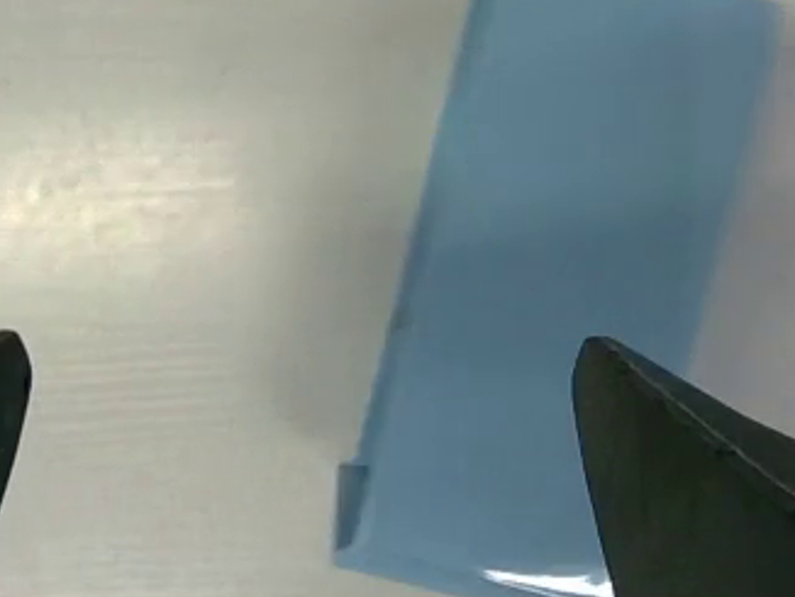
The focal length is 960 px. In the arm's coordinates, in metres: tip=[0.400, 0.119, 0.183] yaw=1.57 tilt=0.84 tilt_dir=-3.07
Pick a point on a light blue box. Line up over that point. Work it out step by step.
Light blue box: at (569, 315)
Going straight down, the gripper lands at: (365, 276)
Gap right in the picture ≈ 0.055 m
Gap up in the picture ≈ -0.003 m
Picture right, in the arm's axes = (cos(yaw), sin(yaw)) = (cos(1.57), sin(1.57)) = (0.001, 1.000)
Picture up, in the arm's axes = (-sin(yaw), cos(yaw)) = (-1.000, 0.001)
Move = gap right × picture right + gap up × picture up = 0.055 × (0.001, 1.000) + (-0.003) × (-1.000, 0.001) = (0.003, 0.055) m
Target = tip + move = (0.400, 0.119) + (0.003, 0.055) = (0.403, 0.174) m
Distance to move = √(0.003² + 0.055²) = 0.055 m
Lined up to begin with (within 0.02 m)? 0.055 ≥ 0.02, so no
